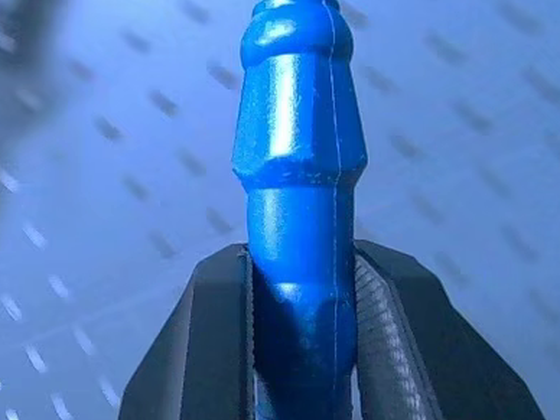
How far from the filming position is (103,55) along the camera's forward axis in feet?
0.612

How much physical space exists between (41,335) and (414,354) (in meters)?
0.176

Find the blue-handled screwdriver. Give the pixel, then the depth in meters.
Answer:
(296, 293), 0.088 meters

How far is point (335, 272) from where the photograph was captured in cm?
8.9

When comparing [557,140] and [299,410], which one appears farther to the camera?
[557,140]

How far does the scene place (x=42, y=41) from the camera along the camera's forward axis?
18.6cm

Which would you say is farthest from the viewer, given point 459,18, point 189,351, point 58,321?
point 58,321

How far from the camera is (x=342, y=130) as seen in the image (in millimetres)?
91

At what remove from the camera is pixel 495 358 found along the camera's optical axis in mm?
68

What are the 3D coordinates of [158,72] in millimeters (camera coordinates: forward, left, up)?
(186, 40, 45)

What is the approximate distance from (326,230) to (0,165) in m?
0.152

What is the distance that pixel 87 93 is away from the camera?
0.621 feet

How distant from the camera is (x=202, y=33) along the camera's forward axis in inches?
7.20

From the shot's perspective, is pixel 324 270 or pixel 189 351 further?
pixel 324 270

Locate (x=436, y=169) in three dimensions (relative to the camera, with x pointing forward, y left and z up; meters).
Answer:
(0.191, -0.051, 0.013)

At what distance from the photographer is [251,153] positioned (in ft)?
0.303

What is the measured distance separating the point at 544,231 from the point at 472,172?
0.031 m

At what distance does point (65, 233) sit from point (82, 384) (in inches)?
2.25
